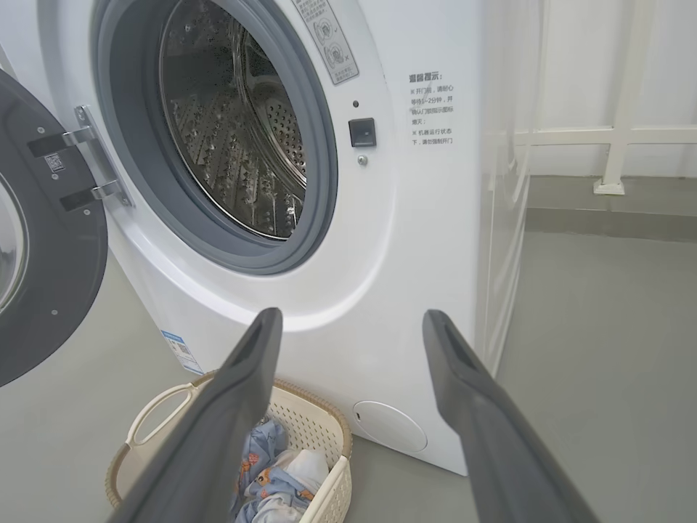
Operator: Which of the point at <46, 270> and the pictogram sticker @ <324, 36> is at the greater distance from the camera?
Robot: The point at <46, 270>, it's more distant.
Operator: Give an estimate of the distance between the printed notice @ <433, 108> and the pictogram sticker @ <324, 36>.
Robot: 105 millimetres or so.
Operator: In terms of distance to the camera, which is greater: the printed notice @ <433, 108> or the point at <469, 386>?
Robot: The printed notice @ <433, 108> is further away.
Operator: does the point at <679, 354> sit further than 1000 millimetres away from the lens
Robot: No.
